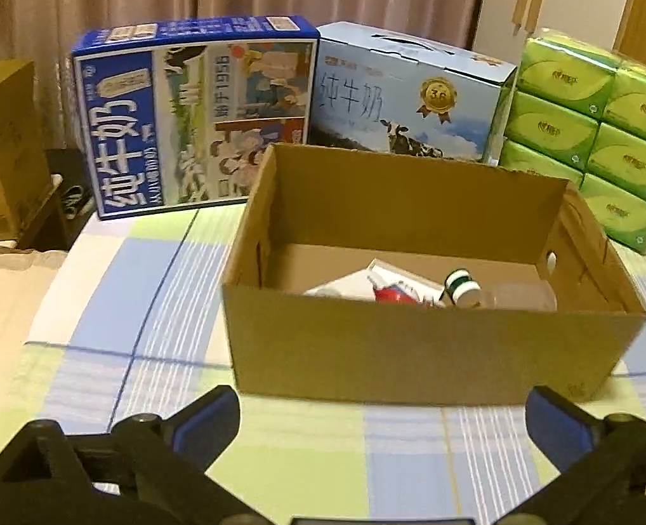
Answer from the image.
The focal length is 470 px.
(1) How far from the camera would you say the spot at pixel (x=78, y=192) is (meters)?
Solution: About 1.42m.
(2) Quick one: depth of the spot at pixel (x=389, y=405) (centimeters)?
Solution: About 40cm.
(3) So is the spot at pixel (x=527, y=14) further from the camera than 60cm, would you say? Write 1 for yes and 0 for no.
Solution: 1
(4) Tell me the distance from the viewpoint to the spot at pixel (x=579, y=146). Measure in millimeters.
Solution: About 579mm.
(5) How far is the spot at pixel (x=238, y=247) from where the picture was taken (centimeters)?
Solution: About 35cm.
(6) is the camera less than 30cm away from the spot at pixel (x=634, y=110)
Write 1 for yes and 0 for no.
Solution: 0
